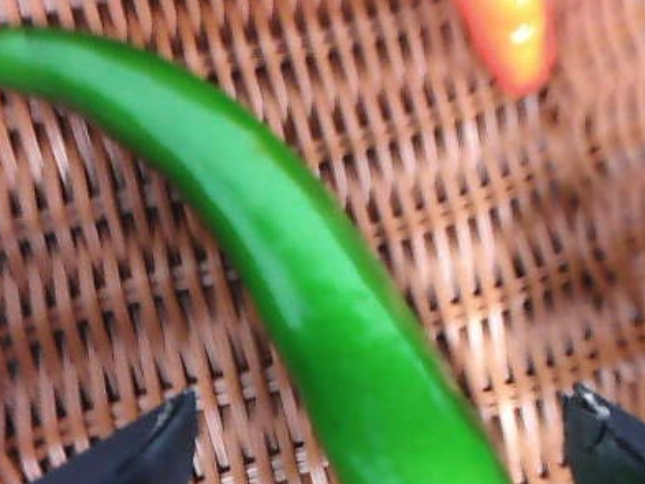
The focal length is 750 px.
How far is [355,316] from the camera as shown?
0.461ft

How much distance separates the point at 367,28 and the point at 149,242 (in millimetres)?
71

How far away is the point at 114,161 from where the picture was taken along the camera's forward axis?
0.574 ft

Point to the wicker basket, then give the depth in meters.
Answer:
(43,293), 0.172 meters

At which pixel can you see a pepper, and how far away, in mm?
(320, 313), 141 mm

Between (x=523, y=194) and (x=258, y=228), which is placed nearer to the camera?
(x=258, y=228)

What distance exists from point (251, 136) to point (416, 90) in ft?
0.16

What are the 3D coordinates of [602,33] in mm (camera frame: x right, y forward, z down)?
(61, 159, -45)

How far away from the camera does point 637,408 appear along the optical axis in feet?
0.56

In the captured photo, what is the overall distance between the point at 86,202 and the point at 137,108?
0.03m

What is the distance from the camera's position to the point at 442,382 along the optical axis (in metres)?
0.14

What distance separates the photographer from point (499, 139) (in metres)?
0.18

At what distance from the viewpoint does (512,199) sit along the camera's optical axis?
0.18 m

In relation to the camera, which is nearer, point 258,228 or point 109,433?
point 258,228

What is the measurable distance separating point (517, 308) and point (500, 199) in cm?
2.6

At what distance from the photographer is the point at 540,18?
162mm

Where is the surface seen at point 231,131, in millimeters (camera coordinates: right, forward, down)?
(-18, 149, -22)

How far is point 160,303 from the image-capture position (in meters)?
0.17
